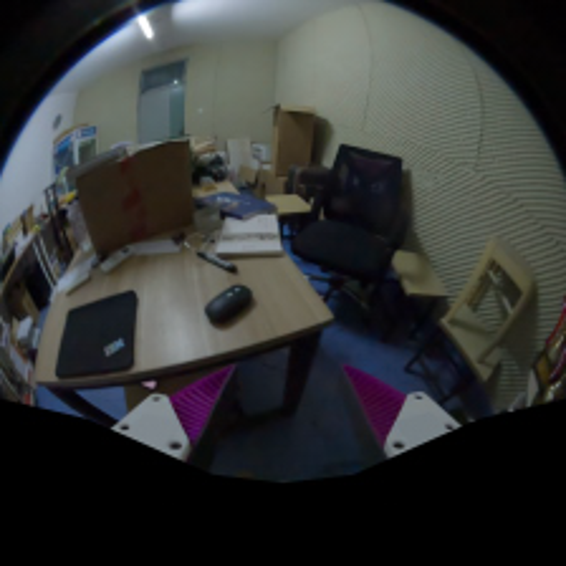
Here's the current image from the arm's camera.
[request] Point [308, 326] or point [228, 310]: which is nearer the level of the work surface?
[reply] point [308, 326]
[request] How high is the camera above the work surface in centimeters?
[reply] 32.3 centimeters
